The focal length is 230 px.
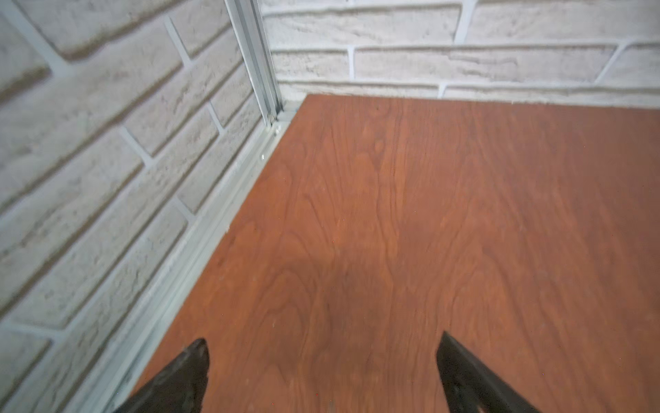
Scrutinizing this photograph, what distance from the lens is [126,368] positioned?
0.736 ft

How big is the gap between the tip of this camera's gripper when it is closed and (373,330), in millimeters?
114

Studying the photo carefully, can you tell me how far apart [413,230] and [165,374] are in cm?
22.3

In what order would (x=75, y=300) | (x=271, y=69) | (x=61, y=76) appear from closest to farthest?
1. (x=61, y=76)
2. (x=75, y=300)
3. (x=271, y=69)

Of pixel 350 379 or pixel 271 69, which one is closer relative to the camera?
pixel 350 379

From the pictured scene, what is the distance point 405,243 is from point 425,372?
0.103 meters

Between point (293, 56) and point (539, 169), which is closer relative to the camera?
point (539, 169)

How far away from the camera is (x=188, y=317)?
0.224m

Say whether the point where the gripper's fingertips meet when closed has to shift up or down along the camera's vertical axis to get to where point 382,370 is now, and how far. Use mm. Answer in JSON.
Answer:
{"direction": "down", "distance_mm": 61}

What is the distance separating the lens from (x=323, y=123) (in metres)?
0.377

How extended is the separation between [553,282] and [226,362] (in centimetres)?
28.4

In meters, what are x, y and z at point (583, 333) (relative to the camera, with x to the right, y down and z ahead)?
(0.195, 0.085, 0.174)

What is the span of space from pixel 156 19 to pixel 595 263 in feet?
1.491

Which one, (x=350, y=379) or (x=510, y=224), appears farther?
(x=510, y=224)

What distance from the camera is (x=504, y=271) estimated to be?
207 millimetres

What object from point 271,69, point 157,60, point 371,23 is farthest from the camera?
point 271,69

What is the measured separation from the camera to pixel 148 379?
20.0 centimetres

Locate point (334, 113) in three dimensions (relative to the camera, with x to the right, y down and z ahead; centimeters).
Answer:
(1.5, -15.6, 38.9)

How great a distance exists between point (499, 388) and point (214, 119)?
0.355 metres

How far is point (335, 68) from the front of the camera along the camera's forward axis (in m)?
0.401

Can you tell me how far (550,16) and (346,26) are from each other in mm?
271

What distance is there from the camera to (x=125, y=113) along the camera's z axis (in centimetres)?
21.2

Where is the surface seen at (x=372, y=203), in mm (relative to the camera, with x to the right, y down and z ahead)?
(55, -9, 268)

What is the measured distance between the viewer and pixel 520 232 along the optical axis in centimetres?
22.6

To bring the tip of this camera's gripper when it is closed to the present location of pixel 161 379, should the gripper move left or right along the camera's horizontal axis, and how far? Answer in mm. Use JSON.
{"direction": "left", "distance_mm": 49}

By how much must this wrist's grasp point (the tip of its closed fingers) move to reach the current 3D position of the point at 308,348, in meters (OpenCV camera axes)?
(-0.013, 0.054, 0.097)

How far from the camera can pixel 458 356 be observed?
7.9 centimetres
